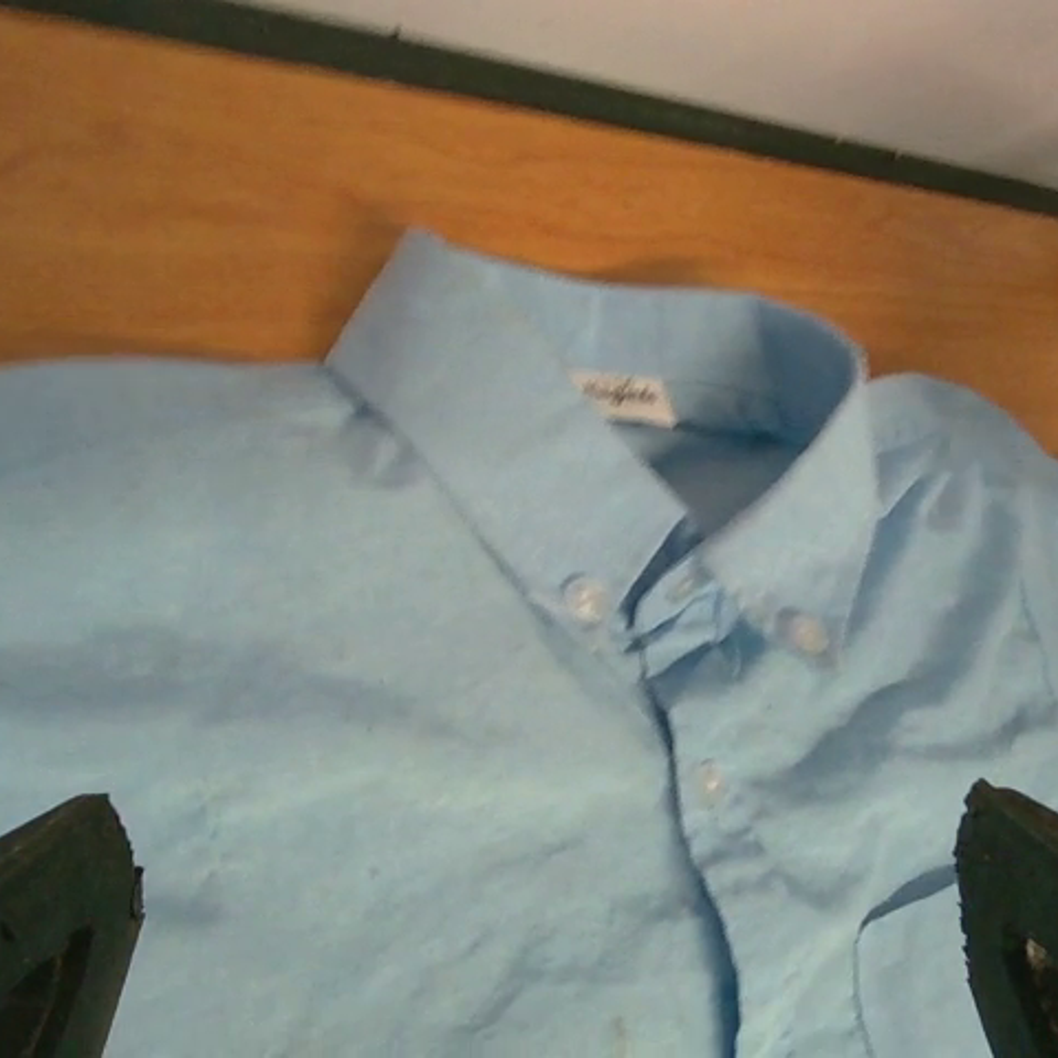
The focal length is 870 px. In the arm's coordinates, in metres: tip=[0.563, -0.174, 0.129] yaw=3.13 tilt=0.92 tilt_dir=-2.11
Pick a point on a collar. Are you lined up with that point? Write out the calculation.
Collar: at (591, 419)
Going straight down, the gripper lands at: (266, 834)
Gap right in the image ~ 0.069 m
Gap up in the image ~ 0.102 m
Image right, in the arm's axes = (cos(yaw), sin(yaw)) = (cos(3.13), sin(3.13)) = (-1.000, 0.012)
Image up, in the arm's axes = (-sin(yaw), cos(yaw)) = (-0.012, -1.000)
Move = gap right * image right + gap up * image up = 0.069 * (-1.000, 0.012) + 0.102 * (-0.012, -1.000) = (-0.070, -0.101) m
New position = tip + move = (0.563, -0.174) + (-0.070, -0.101) = (0.493, -0.275) m
Length of the move = sqrt((-0.070)**2 + (-0.101)**2) = 0.123 m
Lined up (within 0.02 m)? 0.123 >= 0.02, so no
